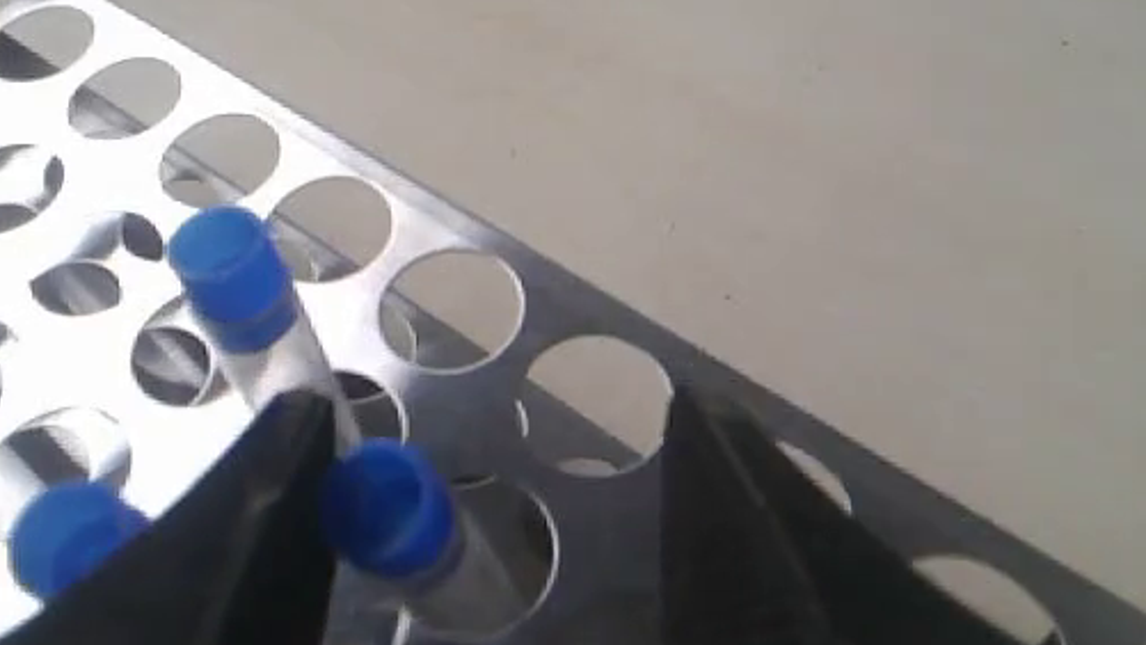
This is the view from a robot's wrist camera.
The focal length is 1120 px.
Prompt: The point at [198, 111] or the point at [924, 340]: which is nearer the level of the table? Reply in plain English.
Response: It's the point at [924, 340].

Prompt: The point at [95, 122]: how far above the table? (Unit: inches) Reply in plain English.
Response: Its height is 2.9 inches.

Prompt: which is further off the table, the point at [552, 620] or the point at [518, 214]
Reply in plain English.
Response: It's the point at [552, 620].

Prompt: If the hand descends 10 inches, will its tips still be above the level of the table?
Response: no

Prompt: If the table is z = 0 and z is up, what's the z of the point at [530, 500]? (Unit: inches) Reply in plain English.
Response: Its height is 3.3 inches.

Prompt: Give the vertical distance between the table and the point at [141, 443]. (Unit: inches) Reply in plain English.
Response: Its height is 3.3 inches.

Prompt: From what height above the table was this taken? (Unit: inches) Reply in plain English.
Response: The camera is at 8.7 inches.

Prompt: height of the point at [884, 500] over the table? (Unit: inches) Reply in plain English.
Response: Its height is 3.4 inches.

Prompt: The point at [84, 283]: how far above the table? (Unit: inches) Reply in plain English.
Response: It's 3.1 inches up.

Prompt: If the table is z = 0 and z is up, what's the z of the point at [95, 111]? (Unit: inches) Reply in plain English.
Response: Its height is 2.9 inches.

